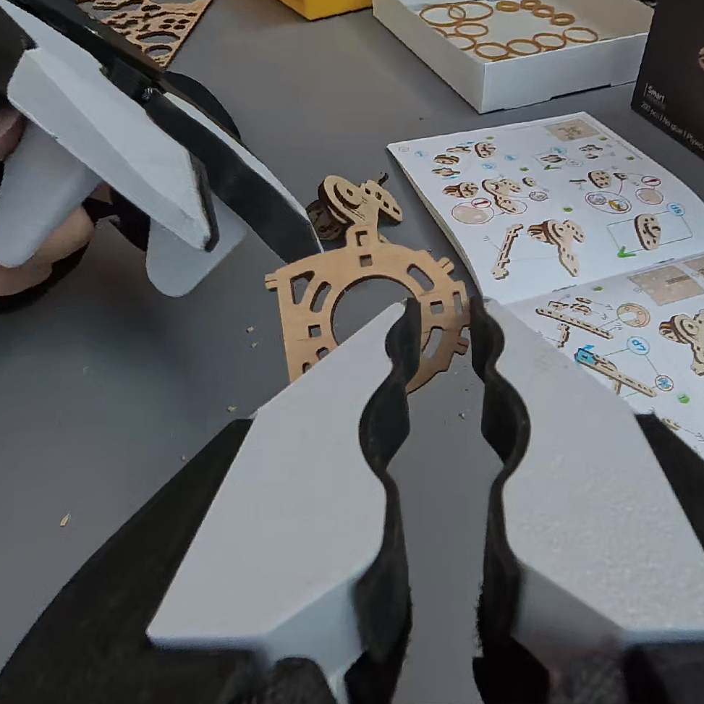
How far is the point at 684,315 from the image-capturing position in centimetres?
24.3

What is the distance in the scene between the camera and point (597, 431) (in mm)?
87

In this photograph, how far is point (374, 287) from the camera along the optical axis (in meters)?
0.282

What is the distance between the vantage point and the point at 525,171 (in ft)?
1.063

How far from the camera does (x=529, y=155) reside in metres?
0.340

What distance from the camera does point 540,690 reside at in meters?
0.163

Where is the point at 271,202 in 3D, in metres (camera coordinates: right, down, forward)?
(-0.025, -0.049, 0.201)

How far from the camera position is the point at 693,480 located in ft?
0.248

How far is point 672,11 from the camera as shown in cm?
31.8

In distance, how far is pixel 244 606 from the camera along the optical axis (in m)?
0.070
